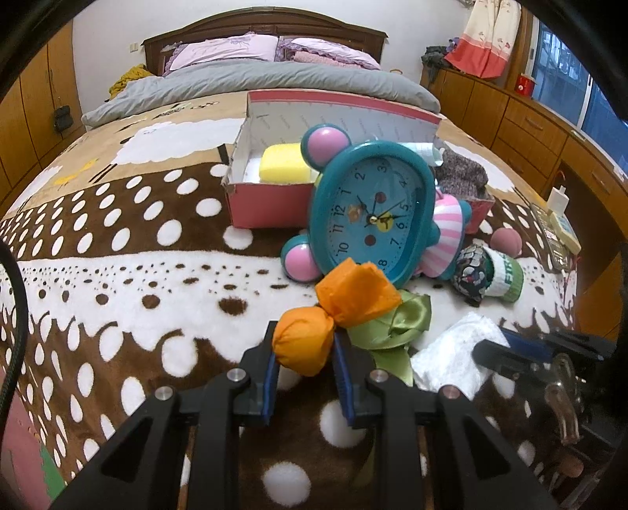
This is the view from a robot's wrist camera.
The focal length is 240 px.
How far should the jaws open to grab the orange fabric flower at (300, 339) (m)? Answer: Around 0.025 m across.
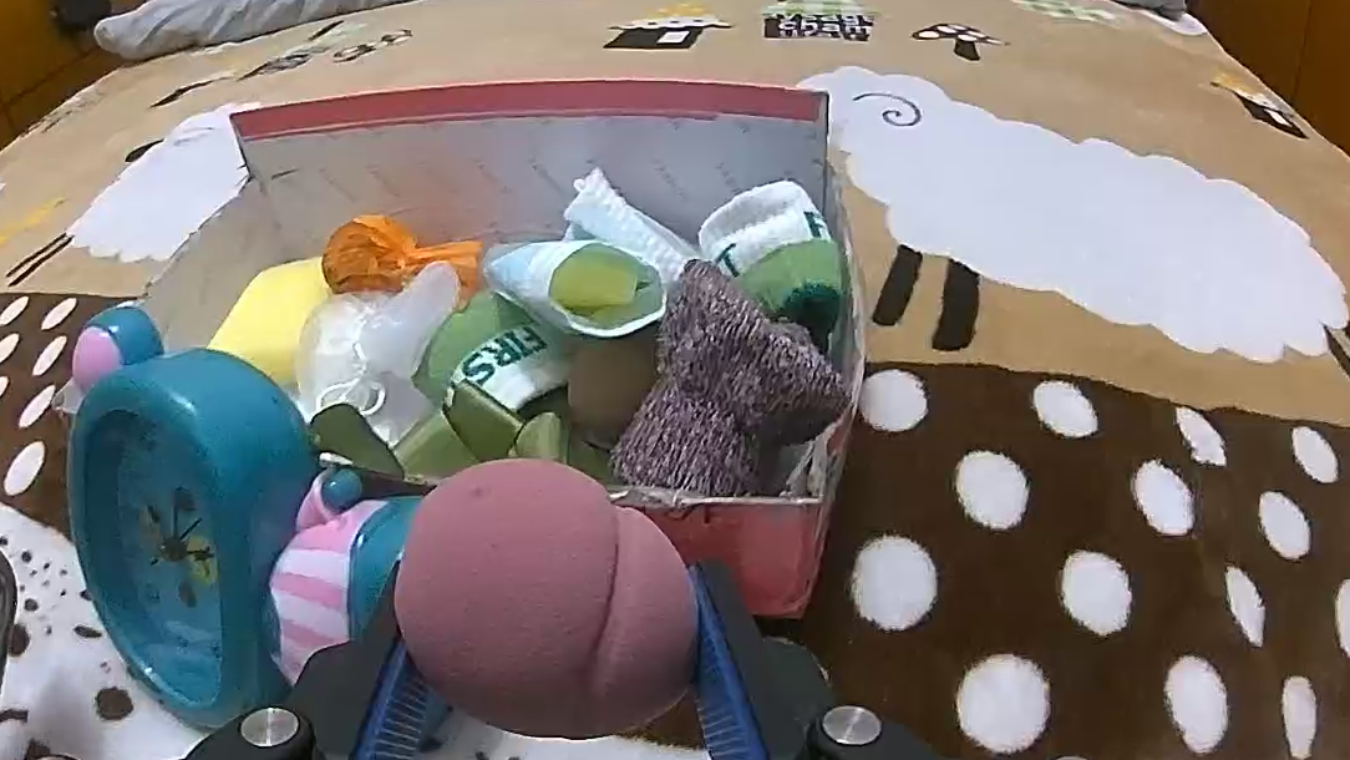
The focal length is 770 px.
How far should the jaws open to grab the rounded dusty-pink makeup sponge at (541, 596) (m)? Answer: Around 0.040 m across.
